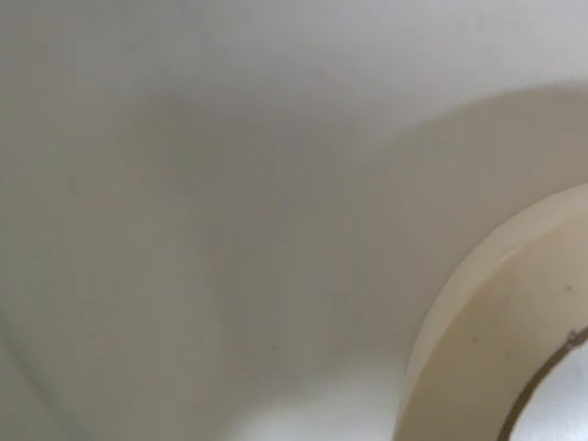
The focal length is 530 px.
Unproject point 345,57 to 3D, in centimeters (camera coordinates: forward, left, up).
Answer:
(12.4, -1.3, 3.5)

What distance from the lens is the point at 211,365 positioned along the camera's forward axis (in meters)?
0.140

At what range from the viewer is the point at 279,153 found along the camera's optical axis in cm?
13.1

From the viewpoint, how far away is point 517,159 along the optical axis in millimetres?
114

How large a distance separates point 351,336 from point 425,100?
5.6 cm

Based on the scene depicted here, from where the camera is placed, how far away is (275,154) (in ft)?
0.431

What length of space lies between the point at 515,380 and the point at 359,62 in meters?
0.074

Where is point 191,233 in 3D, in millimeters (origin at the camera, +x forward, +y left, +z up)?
(137, 21, -3)

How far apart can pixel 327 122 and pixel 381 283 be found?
3.7cm

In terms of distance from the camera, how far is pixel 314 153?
12.9cm

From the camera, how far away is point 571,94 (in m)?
0.109

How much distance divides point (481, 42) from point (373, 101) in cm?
2.8

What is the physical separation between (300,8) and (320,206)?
1.65 inches

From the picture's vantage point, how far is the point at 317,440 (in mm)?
136

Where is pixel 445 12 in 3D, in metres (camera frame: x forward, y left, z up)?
(0.116, -0.034, 0.044)

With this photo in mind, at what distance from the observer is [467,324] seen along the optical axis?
0.290 feet

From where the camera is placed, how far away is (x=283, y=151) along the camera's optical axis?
13.1cm
